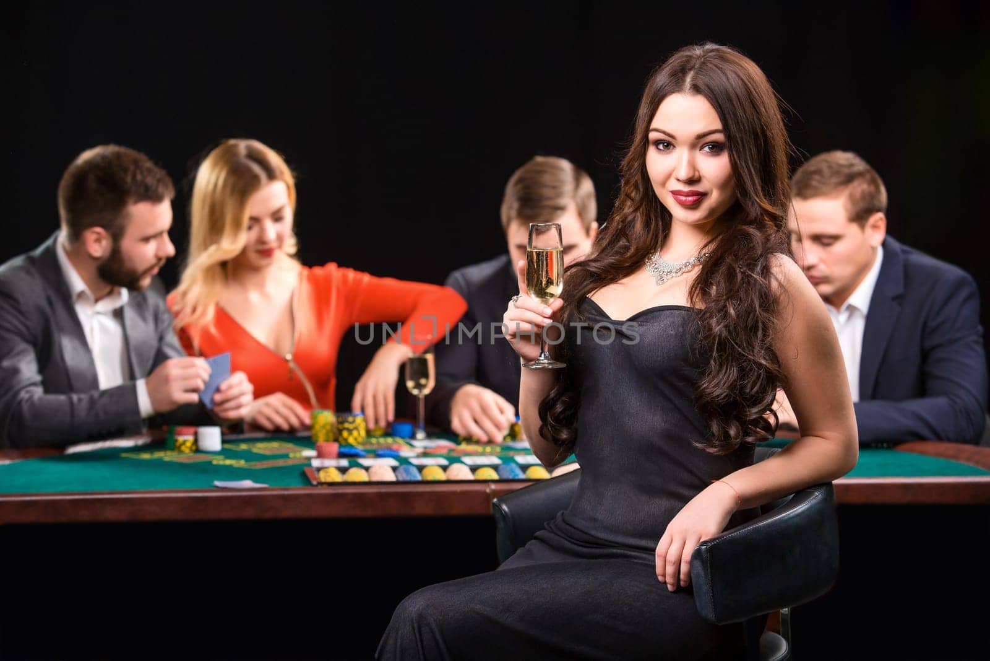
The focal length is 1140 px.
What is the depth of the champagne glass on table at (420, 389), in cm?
417.6
